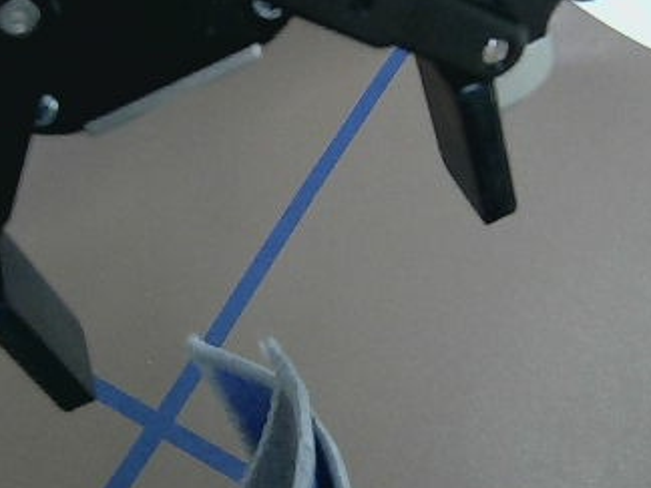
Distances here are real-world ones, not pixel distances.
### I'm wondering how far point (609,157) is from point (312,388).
Best guess: 0.251 m.

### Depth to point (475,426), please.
Point (475,426) sits about 0.474 m away.

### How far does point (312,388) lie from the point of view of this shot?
I'd estimate 0.471 m.

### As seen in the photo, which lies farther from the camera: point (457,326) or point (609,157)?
point (609,157)

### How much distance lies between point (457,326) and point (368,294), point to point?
0.050 m

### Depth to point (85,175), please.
Point (85,175) sits about 0.521 m away.

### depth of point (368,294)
The depth is 0.507 m.

